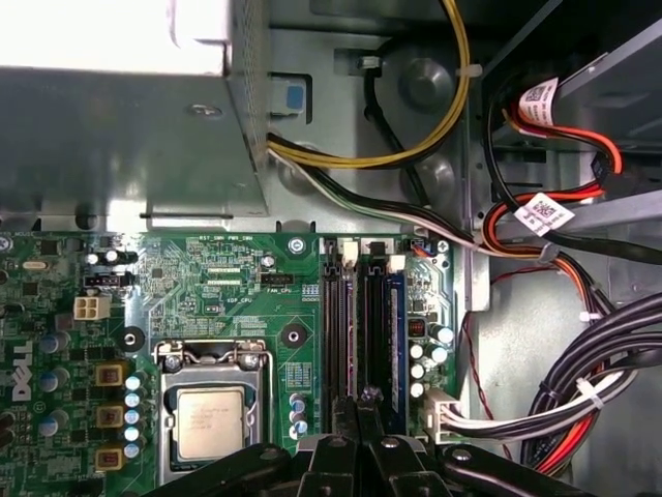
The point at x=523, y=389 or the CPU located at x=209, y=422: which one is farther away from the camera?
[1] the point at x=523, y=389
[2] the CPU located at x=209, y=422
1
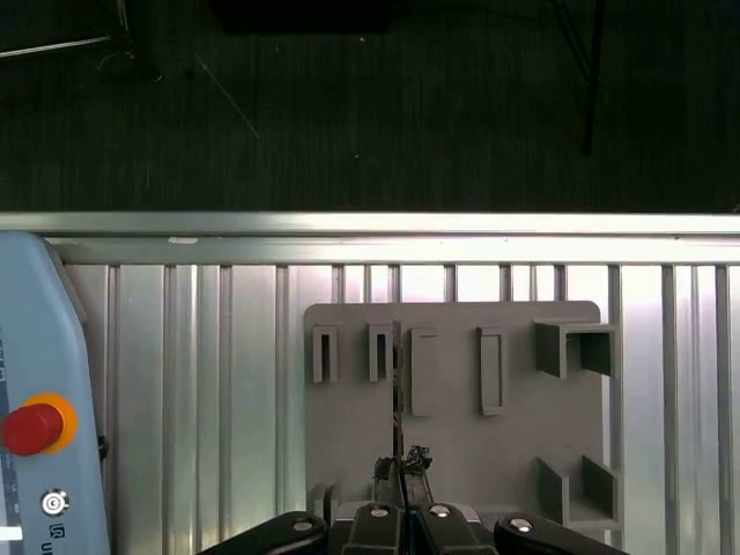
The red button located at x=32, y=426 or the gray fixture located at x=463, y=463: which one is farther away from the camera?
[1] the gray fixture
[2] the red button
1
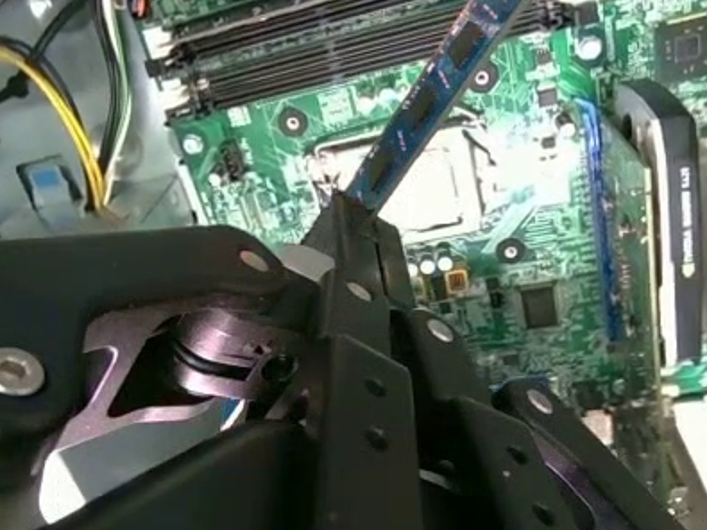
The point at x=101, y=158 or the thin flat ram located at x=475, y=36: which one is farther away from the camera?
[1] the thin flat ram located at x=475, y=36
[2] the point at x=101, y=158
2
